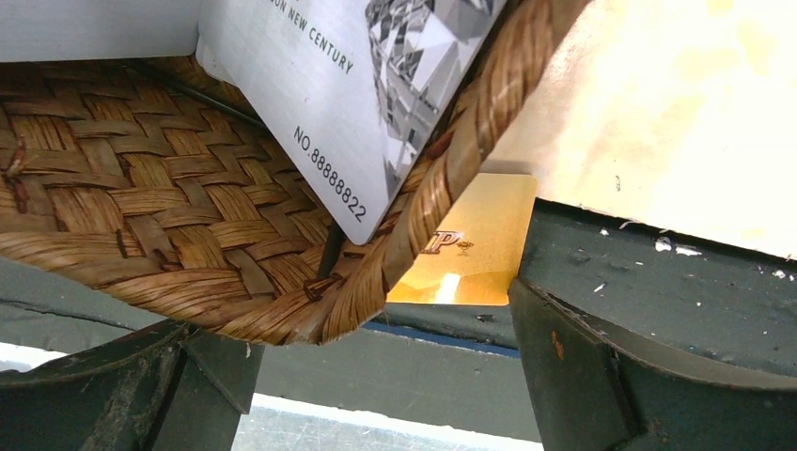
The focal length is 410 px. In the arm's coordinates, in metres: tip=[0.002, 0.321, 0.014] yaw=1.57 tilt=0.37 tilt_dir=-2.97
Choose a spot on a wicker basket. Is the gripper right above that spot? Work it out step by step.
Wicker basket: at (162, 207)
Where the gripper would land: (387, 284)
Offset right in the image ≈ -0.038 m
Offset up in the image ≈ 0.056 m
Image right, in the arm's axes = (cos(yaw), sin(yaw)) = (cos(1.57), sin(1.57)) = (0.001, 1.000)
Image up, in the arm's axes = (-sin(yaw), cos(yaw)) = (-1.000, 0.001)
Move = offset right × image right + offset up × image up = -0.038 × (0.001, 1.000) + 0.056 × (-1.000, 0.001) = (-0.056, -0.038) m
New position = tip + move = (0.002, 0.321) + (-0.056, -0.038) = (-0.054, 0.283) m
Length of the move = √((-0.056)² + (-0.038)²) = 0.068 m
Lined up (within 0.02 m)? 0.068 ≥ 0.02, so no
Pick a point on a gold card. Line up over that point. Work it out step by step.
Gold card: at (463, 272)
Where the gripper would land: (387, 284)
Offset right in the image ≈ 0.027 m
Offset up in the image ≈ 0.008 m
Image right, in the arm's axes = (cos(yaw), sin(yaw)) = (cos(1.57), sin(1.57)) = (0.001, 1.000)
Image up, in the arm's axes = (-sin(yaw), cos(yaw)) = (-1.000, 0.001)
Move = offset right × image right + offset up × image up = 0.027 × (0.001, 1.000) + 0.008 × (-1.000, 0.001) = (-0.008, 0.027) m
New position = tip + move = (0.002, 0.321) + (-0.008, 0.027) = (-0.006, 0.348) m
Length of the move = √((-0.008)² + 0.027²) = 0.028 m
Lined up before the move (within 0.02 m)? 0.028 ≥ 0.02, so no
